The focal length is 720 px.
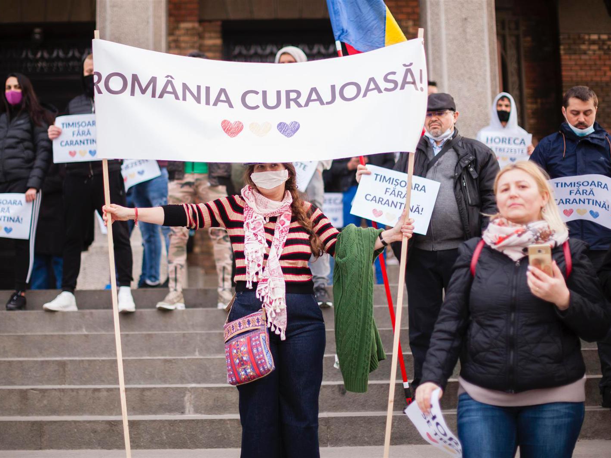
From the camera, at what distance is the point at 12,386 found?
19.0 ft

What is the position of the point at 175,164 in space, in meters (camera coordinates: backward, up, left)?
(-6.71, 0.60, 1.21)

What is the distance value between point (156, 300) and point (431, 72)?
4256mm

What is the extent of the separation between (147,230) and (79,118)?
56.1 inches

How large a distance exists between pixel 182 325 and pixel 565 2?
9642 millimetres

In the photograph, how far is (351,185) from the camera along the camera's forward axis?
8096 millimetres

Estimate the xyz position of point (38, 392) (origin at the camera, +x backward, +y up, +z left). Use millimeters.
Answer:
(-5570, -1271, 2069)

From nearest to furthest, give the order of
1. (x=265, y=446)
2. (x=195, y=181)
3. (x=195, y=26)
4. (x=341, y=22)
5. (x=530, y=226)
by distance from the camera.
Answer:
1. (x=530, y=226)
2. (x=265, y=446)
3. (x=341, y=22)
4. (x=195, y=181)
5. (x=195, y=26)

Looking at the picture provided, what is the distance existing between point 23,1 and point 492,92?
8066 mm

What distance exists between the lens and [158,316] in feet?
21.7

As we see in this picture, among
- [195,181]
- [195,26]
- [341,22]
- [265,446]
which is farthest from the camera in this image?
[195,26]

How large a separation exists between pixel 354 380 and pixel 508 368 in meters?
1.06

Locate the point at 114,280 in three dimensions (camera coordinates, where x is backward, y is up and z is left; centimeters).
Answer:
(-389, -28, 104)

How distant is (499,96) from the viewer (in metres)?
7.94

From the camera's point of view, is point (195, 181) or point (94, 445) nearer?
point (94, 445)

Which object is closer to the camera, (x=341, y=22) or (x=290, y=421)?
(x=290, y=421)

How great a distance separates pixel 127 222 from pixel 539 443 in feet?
18.6

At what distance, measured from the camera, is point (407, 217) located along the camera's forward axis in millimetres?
3920

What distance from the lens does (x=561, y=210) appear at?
559 cm

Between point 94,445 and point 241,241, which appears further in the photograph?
point 94,445

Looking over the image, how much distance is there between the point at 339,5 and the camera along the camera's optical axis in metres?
4.86

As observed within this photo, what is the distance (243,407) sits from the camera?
366cm

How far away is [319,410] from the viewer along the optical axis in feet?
18.2
